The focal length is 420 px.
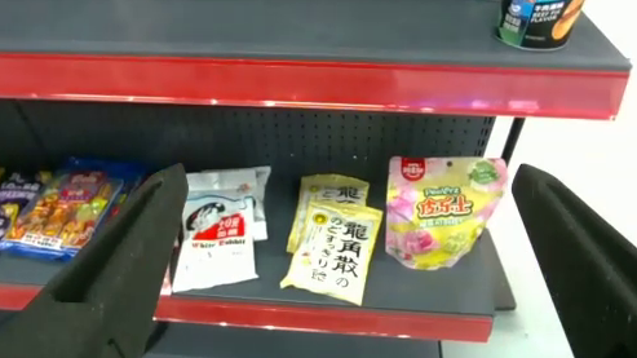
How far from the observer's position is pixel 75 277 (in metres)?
0.08

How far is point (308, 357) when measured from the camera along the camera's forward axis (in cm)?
98.5

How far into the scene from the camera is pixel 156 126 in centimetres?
79.6

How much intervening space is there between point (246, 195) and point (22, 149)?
1.637 ft

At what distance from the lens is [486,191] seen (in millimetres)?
610

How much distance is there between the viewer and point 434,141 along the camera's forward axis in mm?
774

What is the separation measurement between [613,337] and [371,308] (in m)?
0.59

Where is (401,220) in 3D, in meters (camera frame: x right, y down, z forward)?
(0.124, 0.063, 0.639)

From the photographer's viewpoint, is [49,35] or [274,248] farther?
[274,248]

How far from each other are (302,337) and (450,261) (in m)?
0.47

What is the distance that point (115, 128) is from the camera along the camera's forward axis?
80.9 centimetres

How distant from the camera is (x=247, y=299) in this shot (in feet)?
2.11

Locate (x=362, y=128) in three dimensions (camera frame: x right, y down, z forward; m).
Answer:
(0.079, -0.090, 0.767)

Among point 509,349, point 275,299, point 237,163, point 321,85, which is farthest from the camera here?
point 509,349

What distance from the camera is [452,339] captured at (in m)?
0.67

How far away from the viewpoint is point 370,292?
2.182 ft

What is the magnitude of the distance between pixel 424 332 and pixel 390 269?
111 mm

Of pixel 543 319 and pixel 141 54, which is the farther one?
pixel 543 319

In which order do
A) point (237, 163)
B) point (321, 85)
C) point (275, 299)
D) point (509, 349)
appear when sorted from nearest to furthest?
point (321, 85), point (275, 299), point (237, 163), point (509, 349)

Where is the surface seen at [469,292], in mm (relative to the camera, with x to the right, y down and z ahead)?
(243, 183, 678)

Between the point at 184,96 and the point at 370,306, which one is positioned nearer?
the point at 184,96

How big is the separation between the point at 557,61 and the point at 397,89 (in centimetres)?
13.1

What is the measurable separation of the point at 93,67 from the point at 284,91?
165mm
